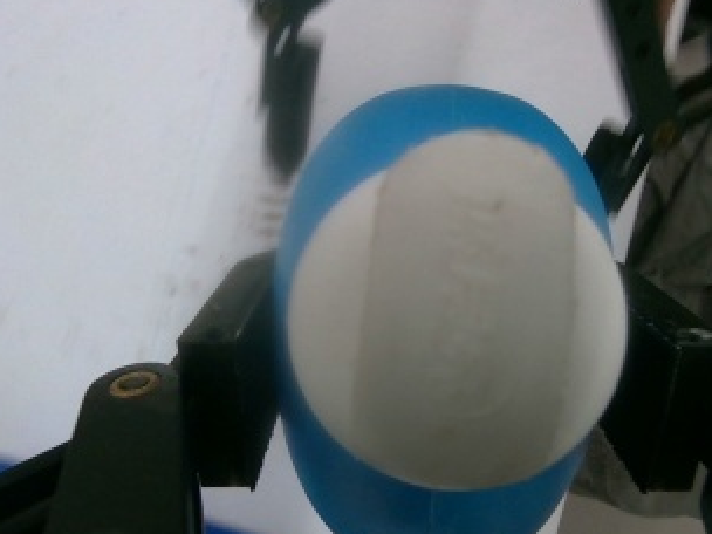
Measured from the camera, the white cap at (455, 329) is 6.8 centimeters away.
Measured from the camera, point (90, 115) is 36.9 centimeters away.
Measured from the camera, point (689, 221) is 42.2 centimeters away.
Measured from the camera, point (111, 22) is 37.1 centimeters away.
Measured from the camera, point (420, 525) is 8.1 centimeters away.
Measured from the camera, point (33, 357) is 36.5 centimeters away.
